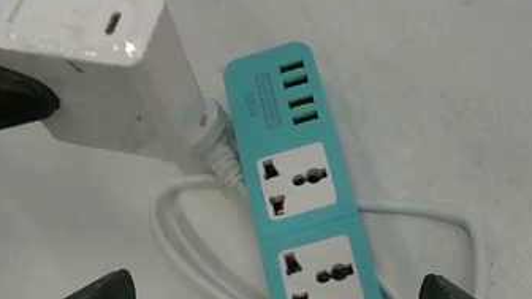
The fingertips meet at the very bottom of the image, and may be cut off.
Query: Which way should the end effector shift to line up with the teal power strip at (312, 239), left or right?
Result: right
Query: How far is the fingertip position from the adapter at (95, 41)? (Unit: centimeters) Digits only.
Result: 9.0
